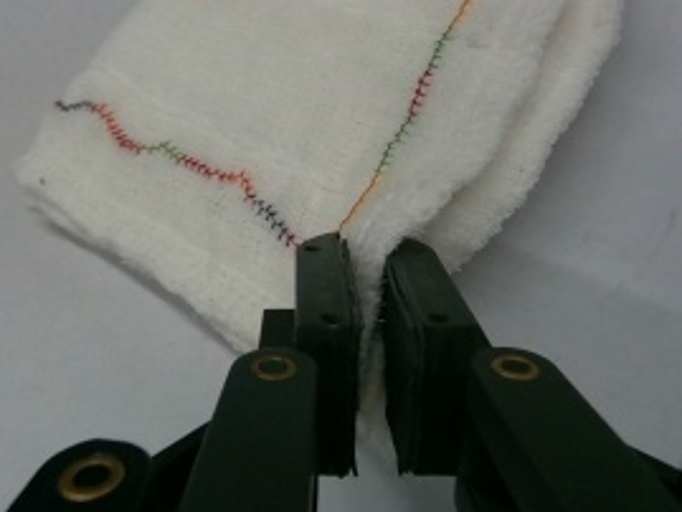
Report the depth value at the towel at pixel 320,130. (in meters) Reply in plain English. The estimated depth of the towel at pixel 320,130 from the camera is 0.118 m.
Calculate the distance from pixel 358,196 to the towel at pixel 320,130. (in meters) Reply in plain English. The estimated distance from the towel at pixel 320,130 to pixel 358,196 is 0.024 m.
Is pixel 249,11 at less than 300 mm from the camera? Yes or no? Yes
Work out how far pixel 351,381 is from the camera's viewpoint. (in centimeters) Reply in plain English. Pixel 351,381 has a depth from the camera of 7.6 cm.
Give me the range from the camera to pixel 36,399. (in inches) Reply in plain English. Pixel 36,399 sits 5.5 in from the camera.
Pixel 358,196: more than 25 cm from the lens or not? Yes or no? No
